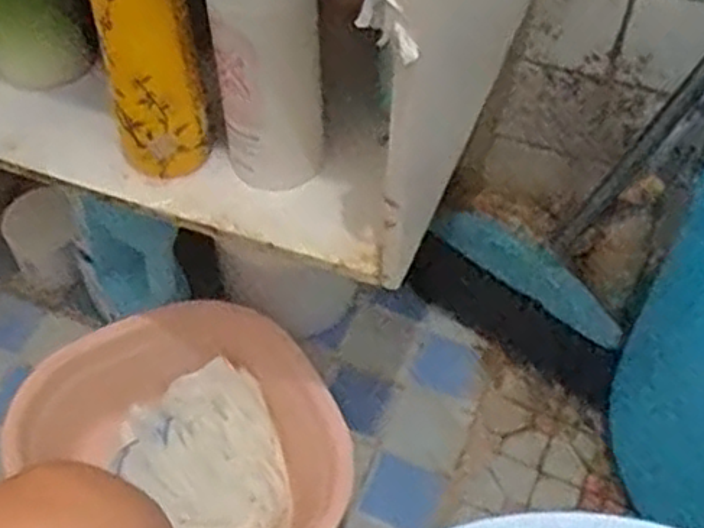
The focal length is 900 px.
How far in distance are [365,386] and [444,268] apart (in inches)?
6.24

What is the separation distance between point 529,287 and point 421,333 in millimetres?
124

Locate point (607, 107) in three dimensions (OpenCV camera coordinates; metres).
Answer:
(0.264, -0.163, 0.962)

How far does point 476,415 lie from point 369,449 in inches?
4.56

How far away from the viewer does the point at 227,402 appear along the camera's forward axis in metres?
0.862

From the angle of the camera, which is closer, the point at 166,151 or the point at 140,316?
the point at 166,151

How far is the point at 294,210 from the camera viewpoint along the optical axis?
0.631 m

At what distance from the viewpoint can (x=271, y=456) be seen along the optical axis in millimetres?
819

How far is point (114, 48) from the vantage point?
1.783 ft

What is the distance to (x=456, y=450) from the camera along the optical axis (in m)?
0.902

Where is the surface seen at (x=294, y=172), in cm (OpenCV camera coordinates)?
(-4.1, -6.3, 61.8)

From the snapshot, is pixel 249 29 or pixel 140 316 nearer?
pixel 249 29

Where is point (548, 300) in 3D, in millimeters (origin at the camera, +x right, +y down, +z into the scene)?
(204, 37, 970)

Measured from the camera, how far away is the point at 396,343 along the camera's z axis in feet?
3.186

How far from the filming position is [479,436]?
2.999ft

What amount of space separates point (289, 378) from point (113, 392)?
0.172 m

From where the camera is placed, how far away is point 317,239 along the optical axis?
61.2 centimetres

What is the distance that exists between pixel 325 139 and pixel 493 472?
419 mm

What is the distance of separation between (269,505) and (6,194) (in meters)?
0.521

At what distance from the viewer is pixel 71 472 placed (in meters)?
0.374

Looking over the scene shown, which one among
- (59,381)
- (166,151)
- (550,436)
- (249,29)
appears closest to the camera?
(249,29)

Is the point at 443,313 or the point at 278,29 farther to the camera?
the point at 443,313

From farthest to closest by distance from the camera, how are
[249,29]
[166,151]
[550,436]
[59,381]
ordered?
[550,436] → [59,381] → [166,151] → [249,29]
